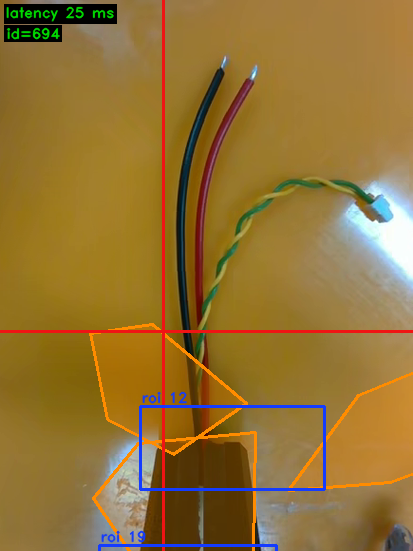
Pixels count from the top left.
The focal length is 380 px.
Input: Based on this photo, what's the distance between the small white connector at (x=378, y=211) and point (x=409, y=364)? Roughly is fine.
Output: I'd say 4 cm.
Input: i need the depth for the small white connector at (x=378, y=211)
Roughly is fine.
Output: Depth: 9 cm.
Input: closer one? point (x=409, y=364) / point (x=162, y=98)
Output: Point (x=162, y=98) sits closer.
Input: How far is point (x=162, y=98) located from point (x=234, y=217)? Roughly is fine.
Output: 3 cm
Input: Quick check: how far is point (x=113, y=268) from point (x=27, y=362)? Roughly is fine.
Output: roughly 3 cm
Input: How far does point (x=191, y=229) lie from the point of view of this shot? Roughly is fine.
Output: 9 cm.
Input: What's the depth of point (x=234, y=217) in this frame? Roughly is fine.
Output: 9 cm.
